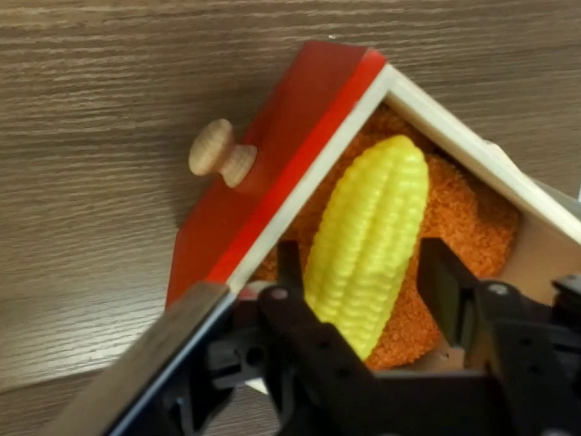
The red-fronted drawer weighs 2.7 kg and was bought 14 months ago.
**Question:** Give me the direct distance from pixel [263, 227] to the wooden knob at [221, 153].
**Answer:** That's roughly 60 millimeters.

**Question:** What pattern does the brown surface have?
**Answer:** Streaky wood grain

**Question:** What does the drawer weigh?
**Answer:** The drawer weighs 2.7 kg.

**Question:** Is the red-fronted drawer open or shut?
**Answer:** Open

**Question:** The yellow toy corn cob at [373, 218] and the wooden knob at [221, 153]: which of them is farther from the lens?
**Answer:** It's the wooden knob.

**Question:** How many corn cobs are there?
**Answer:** Just one

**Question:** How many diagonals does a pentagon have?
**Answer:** A pentagon has five diagonals.

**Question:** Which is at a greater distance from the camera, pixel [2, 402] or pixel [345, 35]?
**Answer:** That would be pixel [2, 402].

